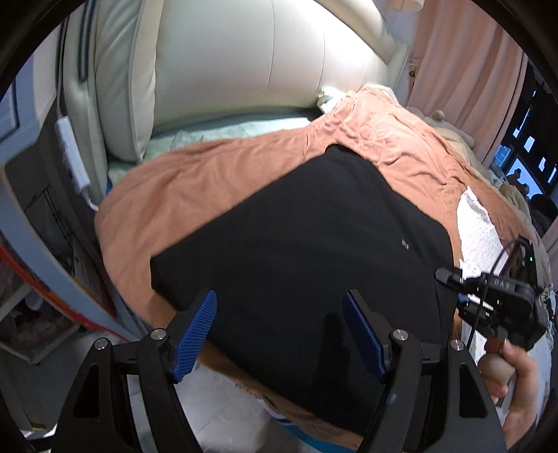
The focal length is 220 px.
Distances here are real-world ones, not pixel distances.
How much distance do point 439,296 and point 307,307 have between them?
16.8 centimetres

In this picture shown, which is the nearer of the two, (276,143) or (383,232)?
(383,232)

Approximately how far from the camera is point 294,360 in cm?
11.3

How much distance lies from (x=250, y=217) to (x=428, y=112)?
5.691 ft

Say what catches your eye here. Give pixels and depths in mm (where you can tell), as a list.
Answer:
- white dotted sheet (477, 226)
- black garment (314, 244): 176 mm
- cream padded headboard (261, 62): 340 mm
- orange-brown blanket (195, 195): 229 mm

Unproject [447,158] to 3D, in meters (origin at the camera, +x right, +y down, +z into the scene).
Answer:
(0.675, -0.307, 0.609)

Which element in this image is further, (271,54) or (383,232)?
(271,54)

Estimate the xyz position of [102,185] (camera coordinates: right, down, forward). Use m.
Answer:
(-0.246, -0.070, 0.221)

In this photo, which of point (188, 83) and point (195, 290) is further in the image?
point (188, 83)

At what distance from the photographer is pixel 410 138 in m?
0.552

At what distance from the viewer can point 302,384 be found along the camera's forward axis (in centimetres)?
10.4

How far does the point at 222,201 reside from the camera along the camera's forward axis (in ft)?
0.776

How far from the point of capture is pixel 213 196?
0.236 m

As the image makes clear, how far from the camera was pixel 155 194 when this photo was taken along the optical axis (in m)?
0.211

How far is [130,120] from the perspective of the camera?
19.7 cm

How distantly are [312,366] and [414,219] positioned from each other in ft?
0.799

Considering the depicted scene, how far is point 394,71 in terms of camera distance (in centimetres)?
102.2

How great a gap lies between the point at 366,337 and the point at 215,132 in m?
0.413
